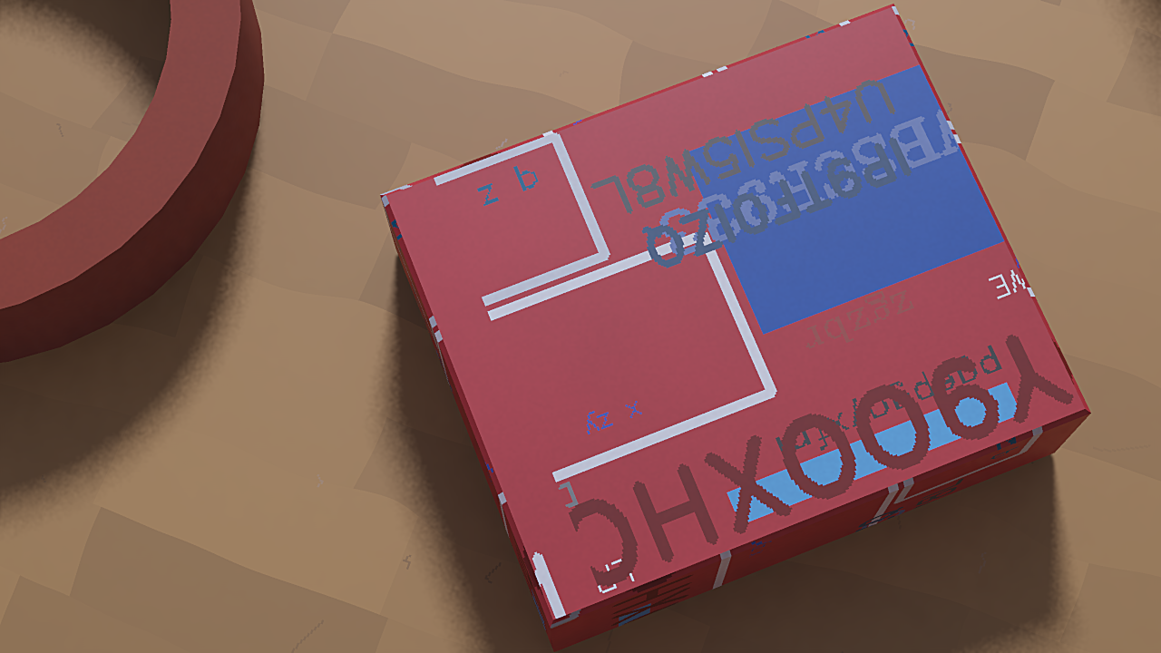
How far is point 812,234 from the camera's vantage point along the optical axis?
313 mm

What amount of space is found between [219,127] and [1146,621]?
0.534ft

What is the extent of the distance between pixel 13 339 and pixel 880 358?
5.30 inches

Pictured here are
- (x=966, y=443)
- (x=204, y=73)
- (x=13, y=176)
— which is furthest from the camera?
(x=13, y=176)

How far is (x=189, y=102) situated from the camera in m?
0.323

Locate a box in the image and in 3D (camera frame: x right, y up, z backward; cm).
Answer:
(730, 324), at (2.2, 0.0, -30.9)

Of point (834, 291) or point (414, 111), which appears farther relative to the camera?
point (414, 111)

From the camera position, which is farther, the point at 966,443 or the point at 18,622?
the point at 18,622

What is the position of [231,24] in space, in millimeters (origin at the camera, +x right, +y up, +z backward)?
(-55, 47, -327)

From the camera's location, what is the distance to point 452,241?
313mm

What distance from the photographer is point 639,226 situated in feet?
1.029

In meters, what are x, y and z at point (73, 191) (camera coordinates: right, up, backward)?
(-0.084, 0.022, -0.345)

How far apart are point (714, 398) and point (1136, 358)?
76mm

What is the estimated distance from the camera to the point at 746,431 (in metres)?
0.304

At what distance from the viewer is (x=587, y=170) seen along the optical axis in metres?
0.316

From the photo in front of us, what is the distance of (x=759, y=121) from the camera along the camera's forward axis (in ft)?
1.044

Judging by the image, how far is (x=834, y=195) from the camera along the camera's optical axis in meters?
0.315
